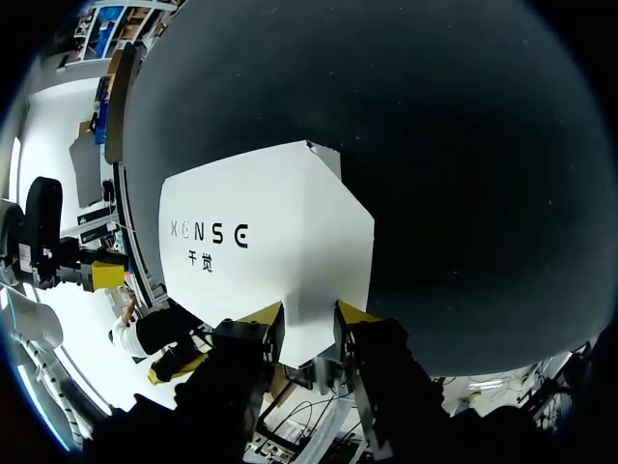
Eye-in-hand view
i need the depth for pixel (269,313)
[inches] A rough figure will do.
Roughly 4 in.
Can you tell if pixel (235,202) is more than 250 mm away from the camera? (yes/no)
No.
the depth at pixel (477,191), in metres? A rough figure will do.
Roughly 0.09 m.
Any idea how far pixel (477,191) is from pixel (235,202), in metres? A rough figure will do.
Roughly 0.16 m.
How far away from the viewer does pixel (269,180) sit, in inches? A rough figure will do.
Roughly 5 in.
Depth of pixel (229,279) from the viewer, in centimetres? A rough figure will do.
Roughly 15 cm.
